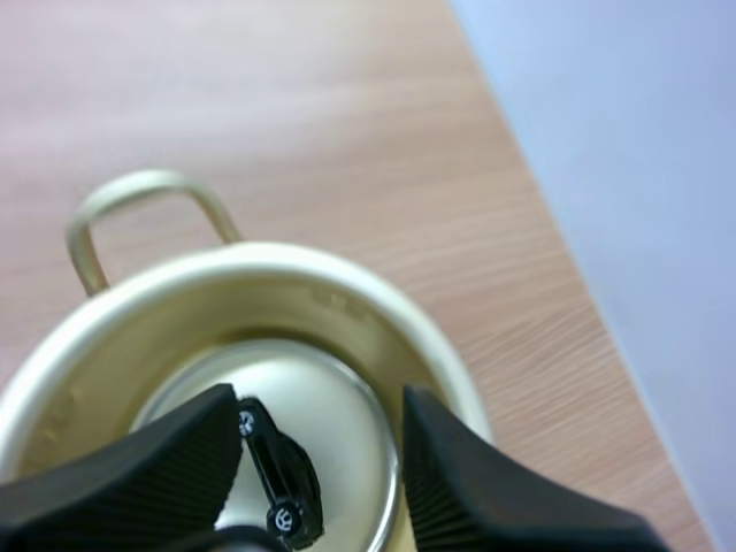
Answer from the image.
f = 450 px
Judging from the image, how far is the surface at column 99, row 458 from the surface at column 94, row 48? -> 28.7 centimetres
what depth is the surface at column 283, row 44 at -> 30.5 centimetres
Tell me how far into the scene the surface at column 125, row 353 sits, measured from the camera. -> 17.2 centimetres
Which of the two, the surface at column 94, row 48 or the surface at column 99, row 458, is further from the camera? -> The surface at column 94, row 48
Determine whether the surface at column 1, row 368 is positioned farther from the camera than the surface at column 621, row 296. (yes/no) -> No
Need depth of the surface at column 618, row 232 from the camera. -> 24.6 centimetres
